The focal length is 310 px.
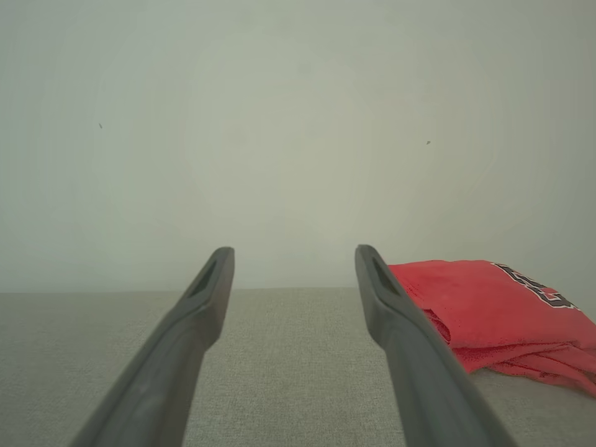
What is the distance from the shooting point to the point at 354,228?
59.5 centimetres

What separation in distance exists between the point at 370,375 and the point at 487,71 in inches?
21.15

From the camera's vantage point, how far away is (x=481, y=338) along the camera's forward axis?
0.251 metres

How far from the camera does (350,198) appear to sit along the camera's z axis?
1.906 feet

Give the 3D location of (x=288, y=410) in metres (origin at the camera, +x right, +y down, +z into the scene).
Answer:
(-0.008, 0.152, 0.238)

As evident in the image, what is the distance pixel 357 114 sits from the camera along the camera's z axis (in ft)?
1.790

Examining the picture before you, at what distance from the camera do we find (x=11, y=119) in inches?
21.76

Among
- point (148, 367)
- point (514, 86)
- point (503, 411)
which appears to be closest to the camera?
point (148, 367)

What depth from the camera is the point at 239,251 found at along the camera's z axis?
60.5 cm

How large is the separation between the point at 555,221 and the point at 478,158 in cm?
21.8

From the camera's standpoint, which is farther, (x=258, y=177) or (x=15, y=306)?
(x=258, y=177)

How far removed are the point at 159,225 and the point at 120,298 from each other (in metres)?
0.204

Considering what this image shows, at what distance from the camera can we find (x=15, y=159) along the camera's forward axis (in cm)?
56.9

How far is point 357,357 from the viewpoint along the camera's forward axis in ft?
0.971

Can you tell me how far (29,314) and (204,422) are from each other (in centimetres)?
30.3

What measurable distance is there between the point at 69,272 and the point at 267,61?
0.565m

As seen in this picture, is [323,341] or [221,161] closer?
[323,341]

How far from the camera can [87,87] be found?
1.773ft

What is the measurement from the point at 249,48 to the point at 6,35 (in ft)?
1.355

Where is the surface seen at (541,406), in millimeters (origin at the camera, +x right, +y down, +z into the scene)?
(209, 157, 240)

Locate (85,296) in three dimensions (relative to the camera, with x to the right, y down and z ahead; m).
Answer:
(-0.298, 0.102, 0.423)

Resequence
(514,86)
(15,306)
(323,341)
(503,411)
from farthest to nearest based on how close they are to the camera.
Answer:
(514,86) → (15,306) → (323,341) → (503,411)

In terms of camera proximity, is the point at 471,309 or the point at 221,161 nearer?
the point at 471,309
